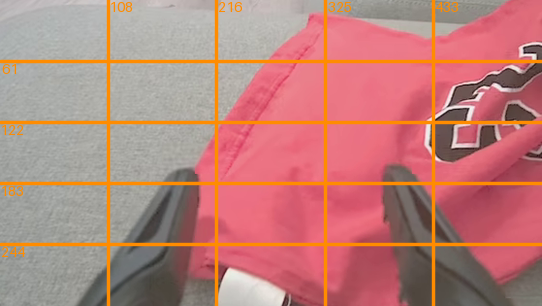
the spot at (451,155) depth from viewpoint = 27.4 centimeters
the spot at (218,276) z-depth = 20.5 centimeters
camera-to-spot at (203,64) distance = 37.1 centimeters
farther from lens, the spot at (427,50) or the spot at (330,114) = The spot at (427,50)
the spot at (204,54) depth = 38.7 centimeters
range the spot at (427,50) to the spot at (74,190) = 28.6 centimeters
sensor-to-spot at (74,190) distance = 25.8 centimeters
